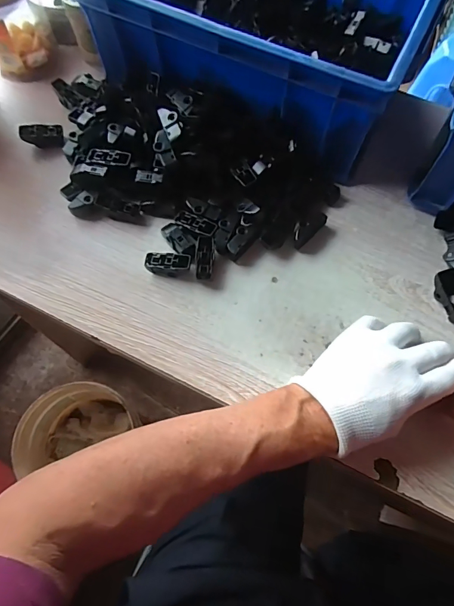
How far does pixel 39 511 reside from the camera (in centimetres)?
24.9

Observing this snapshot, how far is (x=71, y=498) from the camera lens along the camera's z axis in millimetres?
258

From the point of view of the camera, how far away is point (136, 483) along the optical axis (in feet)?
0.89

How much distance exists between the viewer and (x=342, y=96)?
14.62 inches

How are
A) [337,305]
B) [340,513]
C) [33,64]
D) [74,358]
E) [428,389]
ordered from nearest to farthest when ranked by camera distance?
[428,389], [337,305], [33,64], [340,513], [74,358]

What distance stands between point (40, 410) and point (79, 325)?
0.60 meters

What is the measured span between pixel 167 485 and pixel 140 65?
43.0cm

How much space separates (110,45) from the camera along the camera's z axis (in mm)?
453

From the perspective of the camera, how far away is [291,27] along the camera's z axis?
1.702 feet

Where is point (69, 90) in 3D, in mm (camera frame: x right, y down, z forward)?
(-190, -255, 492)

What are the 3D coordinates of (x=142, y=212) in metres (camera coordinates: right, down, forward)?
(-0.093, -0.098, 0.439)

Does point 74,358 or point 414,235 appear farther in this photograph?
point 74,358

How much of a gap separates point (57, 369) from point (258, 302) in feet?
3.02

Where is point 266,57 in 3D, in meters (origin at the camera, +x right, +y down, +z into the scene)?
(0.037, -0.222, 0.372)

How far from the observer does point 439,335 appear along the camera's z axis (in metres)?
0.39

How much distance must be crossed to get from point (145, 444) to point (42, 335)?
973 millimetres

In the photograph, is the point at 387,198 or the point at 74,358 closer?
the point at 387,198

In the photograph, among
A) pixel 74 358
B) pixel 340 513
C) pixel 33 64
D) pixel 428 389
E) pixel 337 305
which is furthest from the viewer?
pixel 74 358

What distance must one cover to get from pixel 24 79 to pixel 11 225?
0.697 feet

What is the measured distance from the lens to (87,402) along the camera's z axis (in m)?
1.05

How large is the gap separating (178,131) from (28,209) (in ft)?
0.61

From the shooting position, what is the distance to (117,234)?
43.4cm
